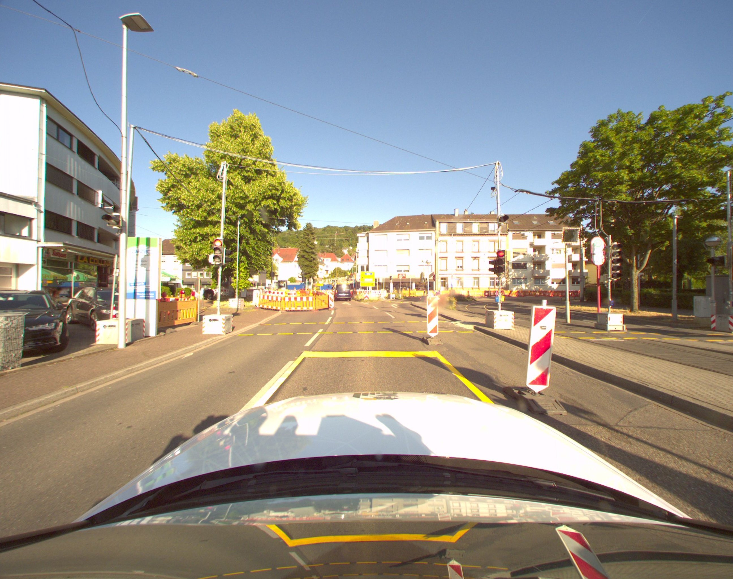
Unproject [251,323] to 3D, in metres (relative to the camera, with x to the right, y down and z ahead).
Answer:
(-5.47, 1.61, 12.49)

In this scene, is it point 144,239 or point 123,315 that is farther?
point 144,239

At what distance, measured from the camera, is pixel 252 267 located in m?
20.4

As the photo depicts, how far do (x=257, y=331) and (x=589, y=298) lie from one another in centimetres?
3288

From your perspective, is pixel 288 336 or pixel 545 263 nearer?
pixel 288 336

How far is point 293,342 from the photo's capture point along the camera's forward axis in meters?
7.72

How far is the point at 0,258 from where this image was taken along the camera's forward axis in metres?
13.4

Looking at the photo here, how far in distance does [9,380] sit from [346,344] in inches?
233

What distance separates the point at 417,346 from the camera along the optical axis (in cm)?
707

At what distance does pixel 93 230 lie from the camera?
64.6 feet

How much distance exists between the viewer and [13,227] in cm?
1462

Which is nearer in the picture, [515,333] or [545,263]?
[515,333]

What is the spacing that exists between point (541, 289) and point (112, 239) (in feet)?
182

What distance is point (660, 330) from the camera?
10455 millimetres

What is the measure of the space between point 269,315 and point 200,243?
269 inches

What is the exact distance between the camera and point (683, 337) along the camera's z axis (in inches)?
358

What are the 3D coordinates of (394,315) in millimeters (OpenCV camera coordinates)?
(1224, 1503, 15051)

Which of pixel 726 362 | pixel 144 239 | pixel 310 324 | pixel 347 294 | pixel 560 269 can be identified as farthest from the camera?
pixel 560 269

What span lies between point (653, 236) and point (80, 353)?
79.1 feet

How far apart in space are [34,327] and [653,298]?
34.1 metres

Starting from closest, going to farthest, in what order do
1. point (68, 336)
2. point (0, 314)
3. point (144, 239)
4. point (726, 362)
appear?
point (0, 314) < point (726, 362) < point (68, 336) < point (144, 239)

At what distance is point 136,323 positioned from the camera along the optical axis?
25.6ft

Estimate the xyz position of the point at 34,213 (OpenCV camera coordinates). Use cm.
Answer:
(-1811, -394, 1473)
